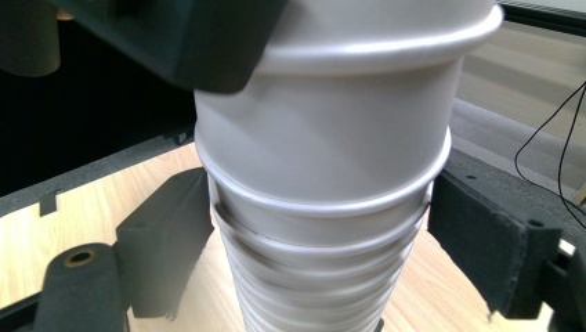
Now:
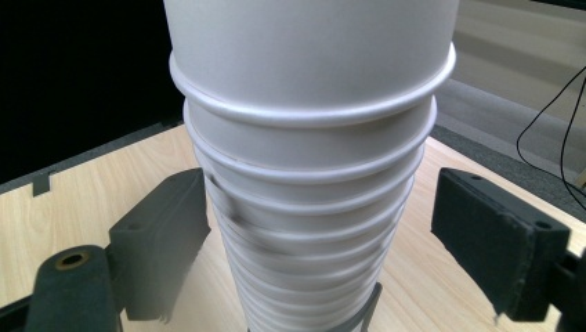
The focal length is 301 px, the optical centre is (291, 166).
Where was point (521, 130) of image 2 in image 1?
[520, 146]
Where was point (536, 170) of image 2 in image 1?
[535, 186]
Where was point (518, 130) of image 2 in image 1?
[517, 146]
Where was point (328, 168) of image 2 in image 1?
[339, 243]
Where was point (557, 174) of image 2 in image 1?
[555, 191]
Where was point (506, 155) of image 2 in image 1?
[504, 171]
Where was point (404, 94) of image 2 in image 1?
[407, 185]
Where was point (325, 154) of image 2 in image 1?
[337, 233]
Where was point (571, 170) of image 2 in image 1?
[569, 187]
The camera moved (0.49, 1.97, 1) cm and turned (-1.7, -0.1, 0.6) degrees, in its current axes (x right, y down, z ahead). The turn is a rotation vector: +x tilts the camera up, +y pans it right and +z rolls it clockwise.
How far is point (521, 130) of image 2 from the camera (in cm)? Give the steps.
In image 1: (520, 146)
Lens distortion: small
Without the rotation = (520, 146) rotated by (1.7, 0.1, -0.6) degrees = (521, 135)
Shift in y = 135 - 130 = 5 px, too small to triangulate
Depth ≈ 126.8 cm
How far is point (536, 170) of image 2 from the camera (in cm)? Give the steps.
In image 1: (535, 186)
Lens distortion: small
Without the rotation = (535, 186) rotated by (1.7, 0.1, -0.6) degrees = (536, 175)
Shift in y = 175 - 170 = 5 px, too small to triangulate
Depth ≈ 126.3 cm
